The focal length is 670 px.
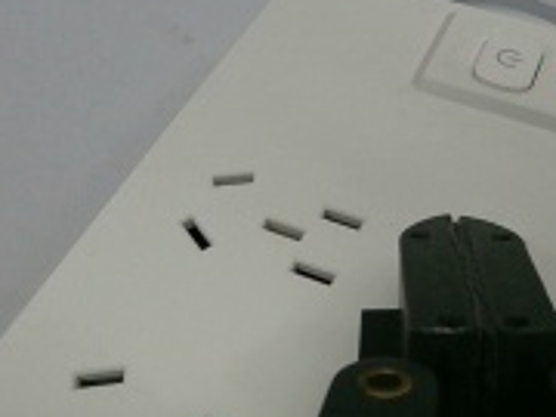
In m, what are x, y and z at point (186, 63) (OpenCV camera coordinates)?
(-0.024, -0.040, 0.192)

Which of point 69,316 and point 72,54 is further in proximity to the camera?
point 72,54

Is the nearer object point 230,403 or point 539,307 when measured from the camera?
point 539,307

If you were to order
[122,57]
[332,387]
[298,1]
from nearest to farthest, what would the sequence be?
[332,387] → [298,1] → [122,57]

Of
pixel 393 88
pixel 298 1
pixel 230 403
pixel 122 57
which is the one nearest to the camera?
pixel 230 403

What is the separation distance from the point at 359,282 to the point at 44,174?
9.2cm

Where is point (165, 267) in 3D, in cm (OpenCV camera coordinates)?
(-1.9, 1.1, 12.4)

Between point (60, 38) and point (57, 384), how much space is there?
0.396ft

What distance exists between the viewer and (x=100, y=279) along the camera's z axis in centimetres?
12.4

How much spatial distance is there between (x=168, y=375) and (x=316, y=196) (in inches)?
1.65

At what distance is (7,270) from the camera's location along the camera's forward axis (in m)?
0.157

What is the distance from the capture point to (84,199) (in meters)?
0.167

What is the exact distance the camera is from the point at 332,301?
0.378 feet

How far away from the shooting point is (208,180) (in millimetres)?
135

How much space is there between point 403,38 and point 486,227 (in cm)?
7.1

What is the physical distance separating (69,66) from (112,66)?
0.012 m

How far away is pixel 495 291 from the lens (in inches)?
3.11

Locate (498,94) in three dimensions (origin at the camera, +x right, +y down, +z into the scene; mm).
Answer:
(46, -24, 137)

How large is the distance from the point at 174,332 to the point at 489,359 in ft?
0.196

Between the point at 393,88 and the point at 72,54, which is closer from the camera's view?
the point at 393,88

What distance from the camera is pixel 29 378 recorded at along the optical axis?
114 mm

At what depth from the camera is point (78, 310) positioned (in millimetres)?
121

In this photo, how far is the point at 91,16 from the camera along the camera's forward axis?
208 millimetres
